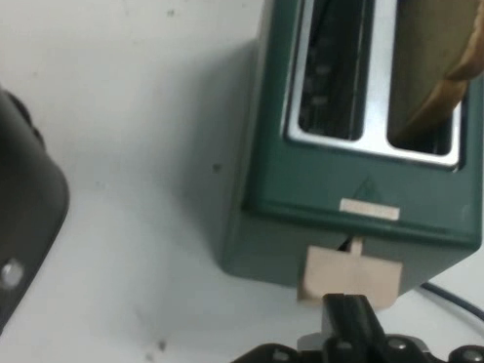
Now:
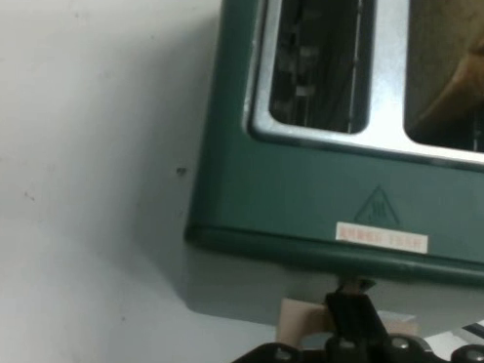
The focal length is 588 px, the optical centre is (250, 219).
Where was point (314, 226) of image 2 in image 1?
[326, 201]
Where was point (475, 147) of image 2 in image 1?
[435, 151]
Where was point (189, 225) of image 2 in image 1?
[244, 199]
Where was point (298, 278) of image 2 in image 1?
[313, 237]
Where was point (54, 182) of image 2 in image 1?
[119, 174]
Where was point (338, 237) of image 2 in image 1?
[341, 208]
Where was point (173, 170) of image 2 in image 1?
[210, 166]
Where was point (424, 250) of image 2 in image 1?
[397, 217]
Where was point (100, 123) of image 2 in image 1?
[154, 129]
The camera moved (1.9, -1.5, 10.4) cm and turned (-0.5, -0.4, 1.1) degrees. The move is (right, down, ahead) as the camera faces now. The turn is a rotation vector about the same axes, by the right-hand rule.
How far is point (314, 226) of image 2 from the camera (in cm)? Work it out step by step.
Match in image 1: (326, 201)
Lens distortion: small
With the camera's turn undone = (326, 201) rotated by (0.5, 0.4, -1.1) degrees = (330, 194)
Parallax in y = 194 − 226 = -32 px
Pixels from centre = 194 − 219 = -25 px
Depth = (focal length × move down − pixels from centre × move ahead) ÷ parallax = (588 × (-1.5) − (-25) × 10.4) ÷ (-32) = (-882 − (-260)) ÷ (-32) = -622 ÷ (-32) = 19.4 cm
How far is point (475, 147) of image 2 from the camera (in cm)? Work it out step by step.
Match in image 1: (435, 151)
Lens distortion: small
With the camera's turn undone = (435, 151) rotated by (0.5, 0.4, -1.1) degrees = (438, 142)
Parallax in x = 438 − 475 = -37 px
Pixels from centre = 438 − 250 = 188 px
Depth = (focal length × move right − pixels from centre × move ahead) ÷ parallax = (588 × 1.9 − 188 × 10.4) ÷ (-37) = (1117.2 − 1955.2) ÷ (-37) = -838 ÷ (-37) = 22.6 cm
